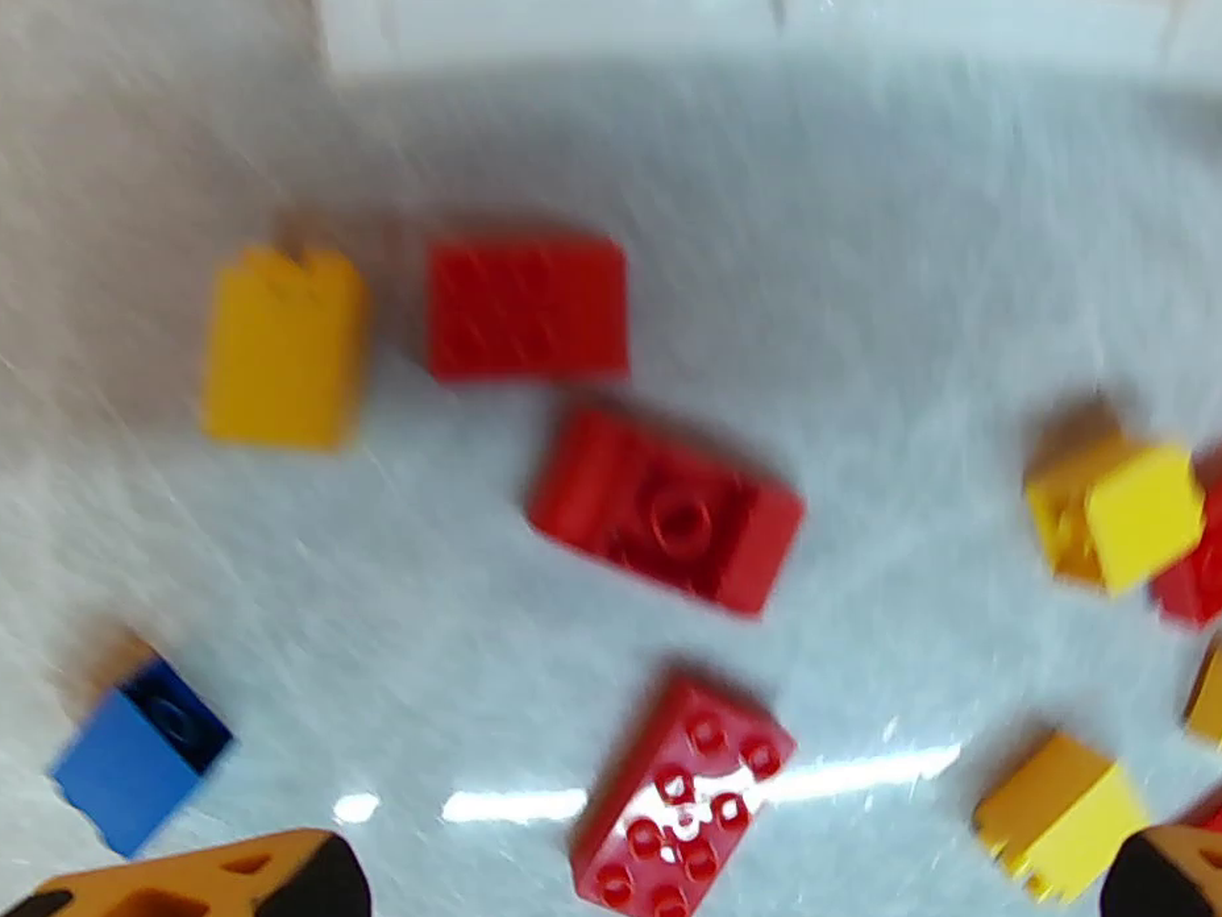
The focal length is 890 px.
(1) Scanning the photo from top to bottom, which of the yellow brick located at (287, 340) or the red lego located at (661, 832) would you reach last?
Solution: the red lego
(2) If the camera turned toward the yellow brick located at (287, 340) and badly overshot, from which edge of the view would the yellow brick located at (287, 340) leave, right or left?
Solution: right
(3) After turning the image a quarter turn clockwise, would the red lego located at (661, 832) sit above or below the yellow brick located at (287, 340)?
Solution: below
